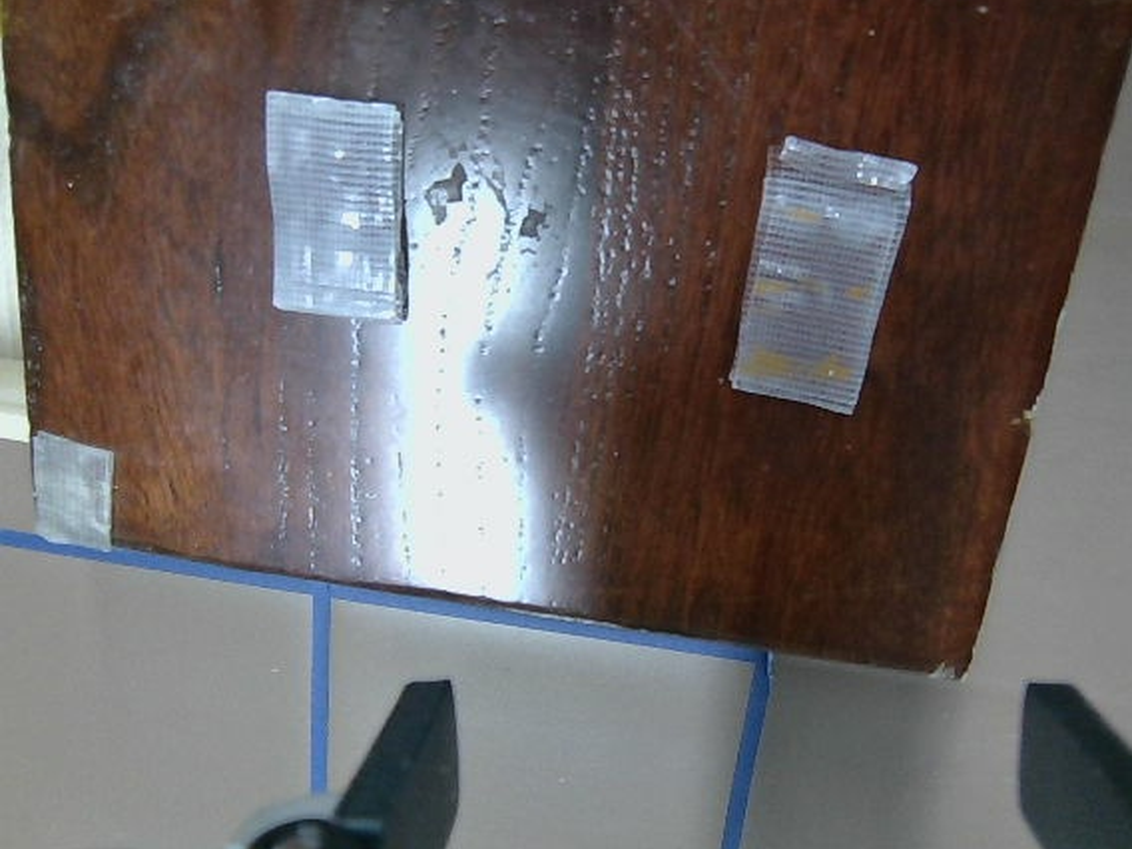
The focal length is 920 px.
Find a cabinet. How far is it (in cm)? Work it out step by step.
Location: (600, 226)
Opposite edges: (22, 299), (1063, 299)
Size in the image = 1063 - 22 = 1041 px
Physical size ≈ 25.5 cm
Distance = focal length * physical size / size in the image = 920 * 25.5 / 1041 = 22.5 cm
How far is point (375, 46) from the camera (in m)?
0.208
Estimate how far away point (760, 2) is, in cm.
19.9
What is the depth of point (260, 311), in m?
0.229
